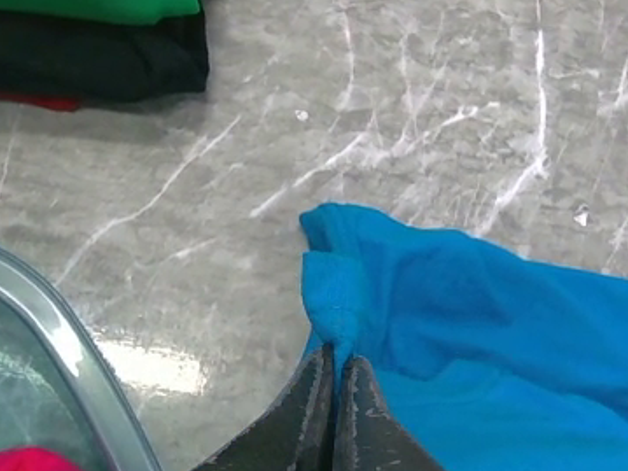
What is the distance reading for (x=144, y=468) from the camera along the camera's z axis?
0.25m

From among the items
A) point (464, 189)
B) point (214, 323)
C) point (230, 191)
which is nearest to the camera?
point (214, 323)

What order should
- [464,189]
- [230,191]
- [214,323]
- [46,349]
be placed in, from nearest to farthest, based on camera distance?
[46,349] → [214,323] → [230,191] → [464,189]

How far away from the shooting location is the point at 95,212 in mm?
351

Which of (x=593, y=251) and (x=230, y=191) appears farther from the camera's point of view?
(x=593, y=251)

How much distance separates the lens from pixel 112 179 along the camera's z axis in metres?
0.36

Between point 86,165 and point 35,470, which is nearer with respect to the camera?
point 35,470

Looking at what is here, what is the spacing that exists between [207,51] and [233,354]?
0.16 m

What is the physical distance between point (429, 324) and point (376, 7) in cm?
19.7

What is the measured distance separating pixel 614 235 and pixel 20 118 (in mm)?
337

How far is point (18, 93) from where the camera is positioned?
0.36m

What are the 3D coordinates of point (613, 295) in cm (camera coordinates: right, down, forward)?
(16.8, 3.3, 37.1)

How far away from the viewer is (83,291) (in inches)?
13.31

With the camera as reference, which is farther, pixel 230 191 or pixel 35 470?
pixel 230 191

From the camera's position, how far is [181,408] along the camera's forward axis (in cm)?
32.8

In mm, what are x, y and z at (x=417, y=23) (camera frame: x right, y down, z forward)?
(63, -128, 423)

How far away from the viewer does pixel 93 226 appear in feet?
1.14

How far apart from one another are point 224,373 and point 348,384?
0.22 metres

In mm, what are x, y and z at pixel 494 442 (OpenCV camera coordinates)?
(91, 104, 333)

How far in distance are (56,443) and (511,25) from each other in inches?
13.94

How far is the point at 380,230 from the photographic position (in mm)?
345

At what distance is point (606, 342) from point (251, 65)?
0.25 metres

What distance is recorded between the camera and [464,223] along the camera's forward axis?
0.39 meters
